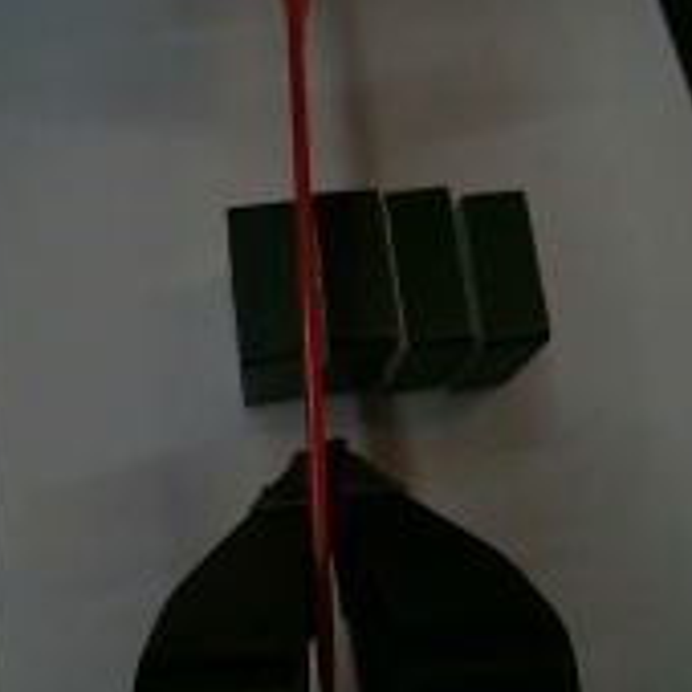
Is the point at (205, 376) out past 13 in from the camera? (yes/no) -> No
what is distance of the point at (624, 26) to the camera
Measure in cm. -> 25.1 cm
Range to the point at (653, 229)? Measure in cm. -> 23.0 cm
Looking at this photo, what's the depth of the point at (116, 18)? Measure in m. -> 0.229 m
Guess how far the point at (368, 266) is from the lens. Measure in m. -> 0.174 m
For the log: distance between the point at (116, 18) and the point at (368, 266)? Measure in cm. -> 12.8 cm
